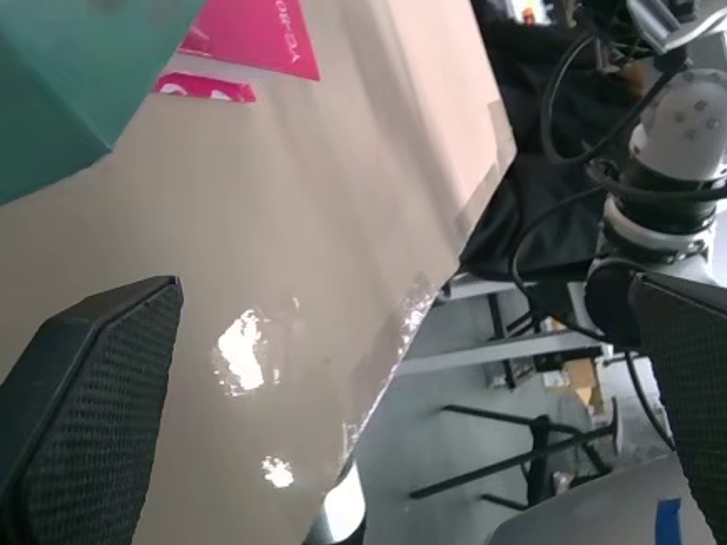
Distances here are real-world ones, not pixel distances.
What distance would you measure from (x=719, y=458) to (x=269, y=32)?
0.585 feet

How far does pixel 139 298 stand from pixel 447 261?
311mm

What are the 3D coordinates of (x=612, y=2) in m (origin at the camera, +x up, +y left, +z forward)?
(0.097, -0.089, 0.232)

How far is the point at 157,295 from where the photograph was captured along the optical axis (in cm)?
9.1

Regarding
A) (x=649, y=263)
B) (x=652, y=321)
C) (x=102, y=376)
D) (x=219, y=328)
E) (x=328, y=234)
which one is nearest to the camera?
(x=102, y=376)

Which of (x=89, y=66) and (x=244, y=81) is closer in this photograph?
(x=89, y=66)

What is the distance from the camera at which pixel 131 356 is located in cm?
8.0

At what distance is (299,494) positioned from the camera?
19.7 cm

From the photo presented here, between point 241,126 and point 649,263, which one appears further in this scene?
point 649,263

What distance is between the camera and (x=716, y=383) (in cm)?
8.0

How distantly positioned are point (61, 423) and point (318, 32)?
26.4 cm

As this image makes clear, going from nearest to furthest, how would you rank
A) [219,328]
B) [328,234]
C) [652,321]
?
[652,321] → [219,328] → [328,234]

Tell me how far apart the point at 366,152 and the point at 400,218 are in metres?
0.04

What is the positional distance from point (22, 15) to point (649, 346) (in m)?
0.10

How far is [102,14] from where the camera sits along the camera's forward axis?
92 millimetres

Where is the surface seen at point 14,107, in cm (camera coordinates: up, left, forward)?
(2.1, 4.5, 8.2)

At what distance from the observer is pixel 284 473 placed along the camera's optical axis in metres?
0.19

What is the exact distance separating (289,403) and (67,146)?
13.3 cm

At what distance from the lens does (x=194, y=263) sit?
0.18 m

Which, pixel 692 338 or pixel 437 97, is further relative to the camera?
pixel 437 97

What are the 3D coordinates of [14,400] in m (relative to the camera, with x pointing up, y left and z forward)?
(-0.013, 0.034, 0.064)

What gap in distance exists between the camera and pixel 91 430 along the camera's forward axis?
0.07m

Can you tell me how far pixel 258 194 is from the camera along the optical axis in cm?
21.4
